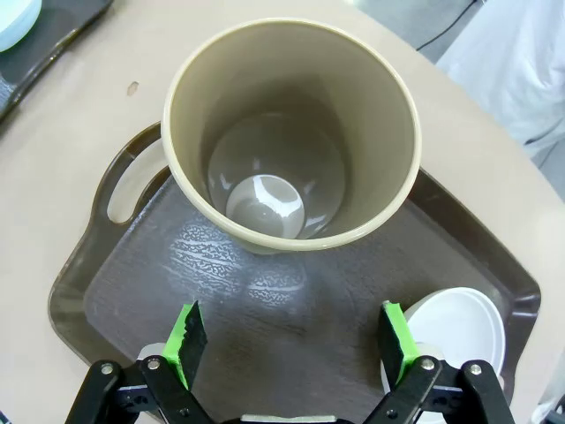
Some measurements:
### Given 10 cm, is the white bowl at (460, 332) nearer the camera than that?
no

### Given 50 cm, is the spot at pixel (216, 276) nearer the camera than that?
yes

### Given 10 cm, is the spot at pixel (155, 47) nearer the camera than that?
no

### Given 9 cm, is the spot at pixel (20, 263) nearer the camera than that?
no

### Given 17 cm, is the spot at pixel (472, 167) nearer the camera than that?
no

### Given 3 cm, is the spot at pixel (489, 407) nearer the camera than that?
no

